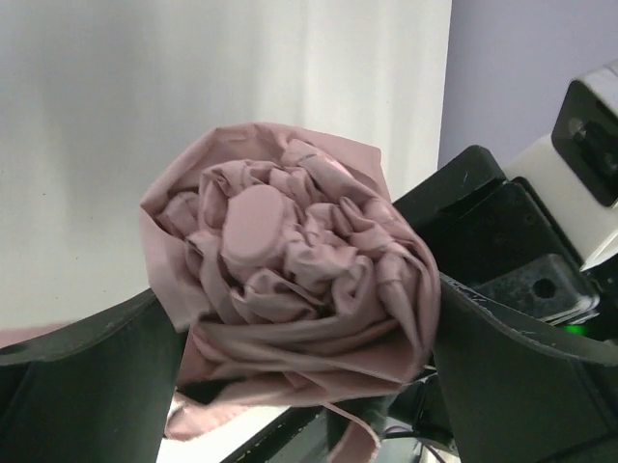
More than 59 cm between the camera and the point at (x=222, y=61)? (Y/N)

N

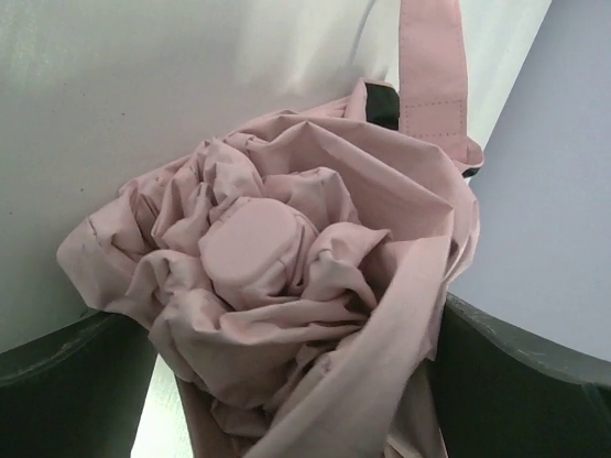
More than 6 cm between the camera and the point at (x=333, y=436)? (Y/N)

Y

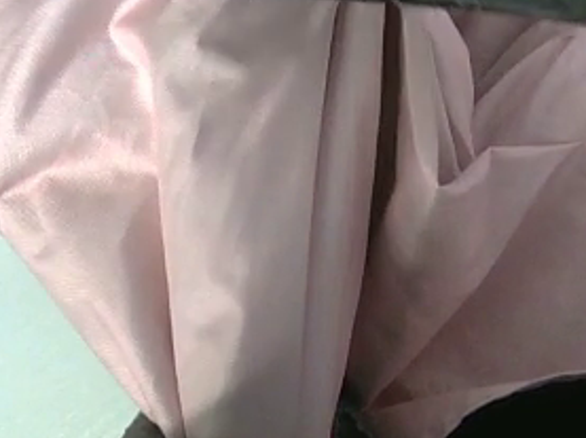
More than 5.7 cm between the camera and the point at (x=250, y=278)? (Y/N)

Y

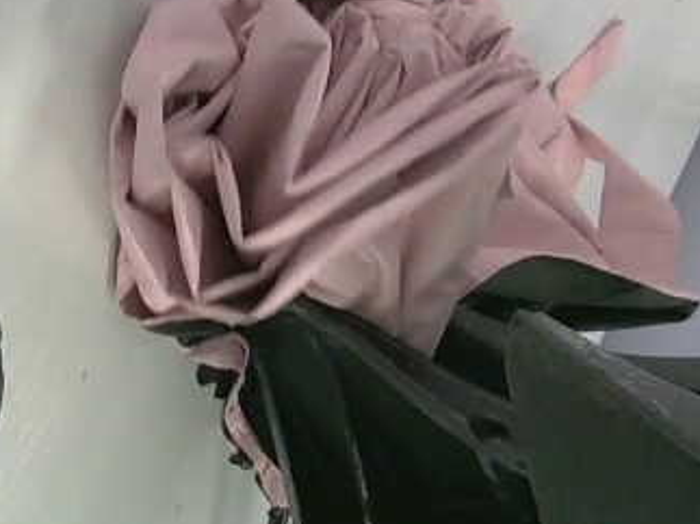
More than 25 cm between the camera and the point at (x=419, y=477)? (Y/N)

N

